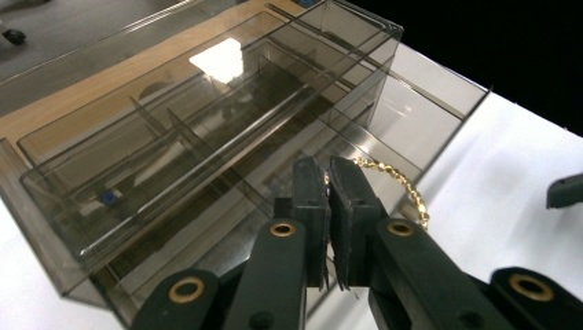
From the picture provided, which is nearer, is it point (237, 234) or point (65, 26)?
point (237, 234)

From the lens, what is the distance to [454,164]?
0.895ft

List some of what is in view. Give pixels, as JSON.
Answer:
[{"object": "gold chain bracelet", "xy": [403, 179]}]

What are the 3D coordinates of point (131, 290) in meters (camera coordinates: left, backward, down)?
(0.073, -0.135, 0.058)

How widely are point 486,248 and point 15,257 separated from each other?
0.346 m

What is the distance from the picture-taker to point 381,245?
6.7 cm

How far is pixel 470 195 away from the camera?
25.4 centimetres

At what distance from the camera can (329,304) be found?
0.202 m

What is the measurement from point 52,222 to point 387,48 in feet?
0.704

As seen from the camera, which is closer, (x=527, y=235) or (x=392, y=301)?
(x=392, y=301)

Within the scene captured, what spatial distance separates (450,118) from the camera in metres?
0.302

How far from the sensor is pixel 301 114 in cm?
16.7

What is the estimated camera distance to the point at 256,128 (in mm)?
151

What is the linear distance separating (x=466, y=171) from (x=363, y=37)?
15.4cm

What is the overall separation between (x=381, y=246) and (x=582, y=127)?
648 mm

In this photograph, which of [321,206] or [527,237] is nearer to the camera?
[321,206]

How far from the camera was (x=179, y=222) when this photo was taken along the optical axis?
0.137 m

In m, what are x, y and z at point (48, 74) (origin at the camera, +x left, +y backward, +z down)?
(0.146, -0.179, -0.054)
